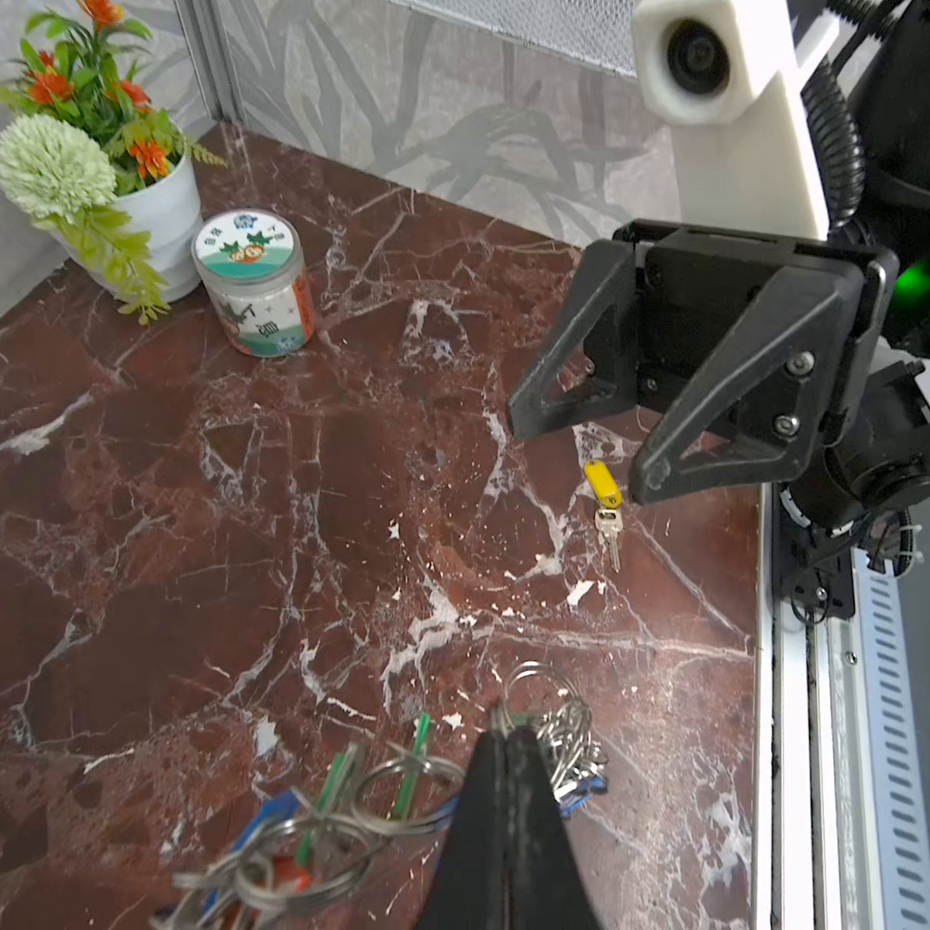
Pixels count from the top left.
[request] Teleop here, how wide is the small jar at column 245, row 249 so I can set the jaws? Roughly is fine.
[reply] Around 8 cm.
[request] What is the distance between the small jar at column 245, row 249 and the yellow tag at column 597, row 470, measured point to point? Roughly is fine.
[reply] Around 35 cm.
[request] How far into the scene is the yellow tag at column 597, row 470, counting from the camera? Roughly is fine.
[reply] Around 49 cm.
